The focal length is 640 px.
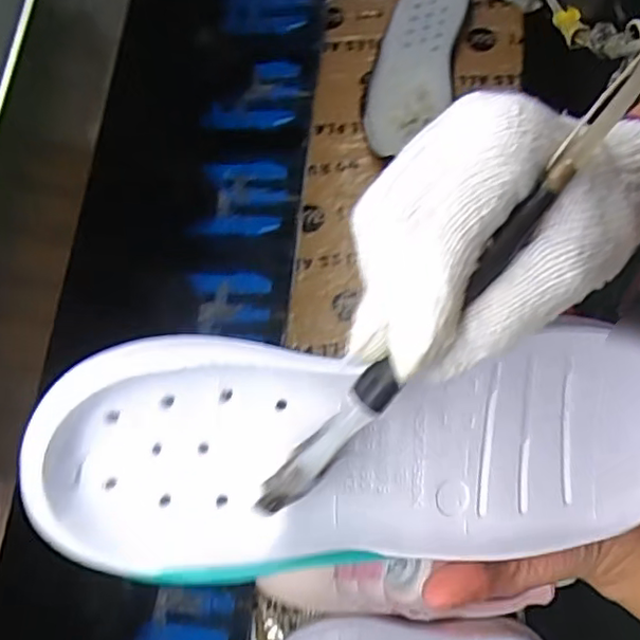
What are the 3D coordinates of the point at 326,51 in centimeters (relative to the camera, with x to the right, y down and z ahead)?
(0.7, -30.7, 71.1)

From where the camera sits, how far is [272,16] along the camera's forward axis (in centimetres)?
77.3

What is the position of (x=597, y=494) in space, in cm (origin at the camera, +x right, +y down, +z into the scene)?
(12.6, 7.9, 28.9)

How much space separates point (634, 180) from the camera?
0.235 meters

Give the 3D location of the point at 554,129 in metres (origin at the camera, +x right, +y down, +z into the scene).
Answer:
(0.080, -0.064, 0.208)

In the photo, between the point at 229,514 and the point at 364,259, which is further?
the point at 229,514

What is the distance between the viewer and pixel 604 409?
0.961 ft

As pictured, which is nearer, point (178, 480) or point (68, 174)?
point (178, 480)

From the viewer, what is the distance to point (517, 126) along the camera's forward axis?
20.3 centimetres

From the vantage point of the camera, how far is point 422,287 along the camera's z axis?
211mm

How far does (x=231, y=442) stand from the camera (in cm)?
26.8

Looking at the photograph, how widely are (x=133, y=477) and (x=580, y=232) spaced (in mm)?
192

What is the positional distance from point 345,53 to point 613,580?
599 mm

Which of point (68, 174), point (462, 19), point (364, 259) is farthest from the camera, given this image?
point (68, 174)

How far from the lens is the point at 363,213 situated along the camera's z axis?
0.802 feet

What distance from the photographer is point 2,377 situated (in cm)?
68.1

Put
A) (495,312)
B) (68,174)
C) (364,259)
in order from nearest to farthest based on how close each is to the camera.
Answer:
1. (495,312)
2. (364,259)
3. (68,174)

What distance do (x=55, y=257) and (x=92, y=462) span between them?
526mm

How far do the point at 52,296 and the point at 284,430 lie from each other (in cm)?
53.1

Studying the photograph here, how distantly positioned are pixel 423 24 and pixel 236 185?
277 mm

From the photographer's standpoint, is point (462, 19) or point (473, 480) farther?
point (462, 19)

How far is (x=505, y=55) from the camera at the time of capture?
68.2cm

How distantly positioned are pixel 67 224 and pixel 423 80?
430 mm
